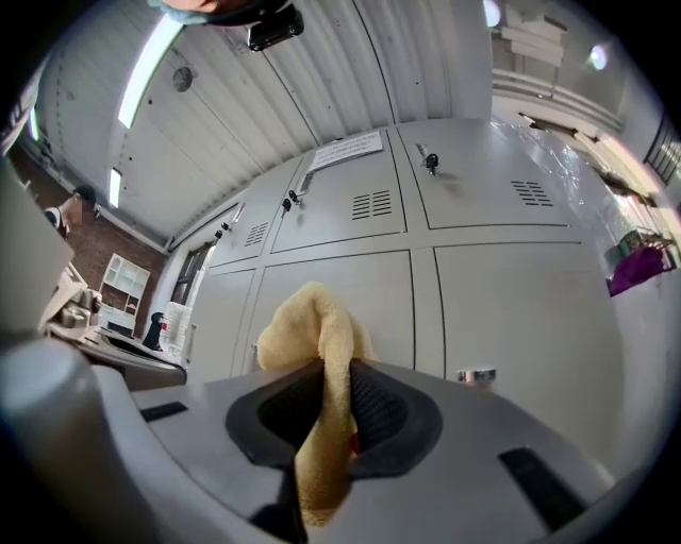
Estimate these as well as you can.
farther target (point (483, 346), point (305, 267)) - Point (305, 267).
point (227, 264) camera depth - 37.5 centimetres.
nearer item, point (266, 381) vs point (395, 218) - Point (266, 381).
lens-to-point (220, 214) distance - 198.1 centimetres.
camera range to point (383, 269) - 20.3 centimetres.
